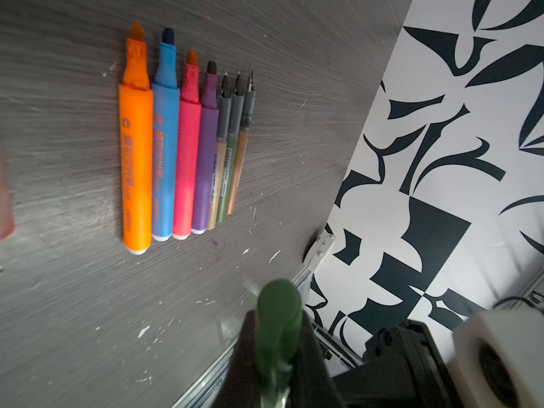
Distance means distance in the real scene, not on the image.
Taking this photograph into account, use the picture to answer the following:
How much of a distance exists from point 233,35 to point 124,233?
0.144 m

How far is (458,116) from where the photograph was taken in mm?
490

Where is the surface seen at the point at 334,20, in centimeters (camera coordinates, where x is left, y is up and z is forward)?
(-7.0, 19.1, 24.6)

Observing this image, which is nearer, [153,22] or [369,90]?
[153,22]

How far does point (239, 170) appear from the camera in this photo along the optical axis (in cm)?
20.7

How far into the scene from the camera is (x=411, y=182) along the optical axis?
1.878 ft

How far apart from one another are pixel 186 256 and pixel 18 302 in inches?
4.26

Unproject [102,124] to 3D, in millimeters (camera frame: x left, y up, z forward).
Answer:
(87, 38, 116)

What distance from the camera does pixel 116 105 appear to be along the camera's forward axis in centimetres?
11.7

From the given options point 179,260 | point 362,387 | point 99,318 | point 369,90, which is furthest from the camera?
point 369,90

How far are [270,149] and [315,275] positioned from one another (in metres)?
0.643

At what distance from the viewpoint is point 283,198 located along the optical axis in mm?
338

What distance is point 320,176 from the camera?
43.8cm

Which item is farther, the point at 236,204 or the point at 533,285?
the point at 533,285

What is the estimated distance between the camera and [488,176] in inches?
19.14

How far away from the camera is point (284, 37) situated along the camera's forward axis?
0.195m

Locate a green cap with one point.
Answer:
[278, 310]

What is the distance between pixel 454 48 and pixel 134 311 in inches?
27.26
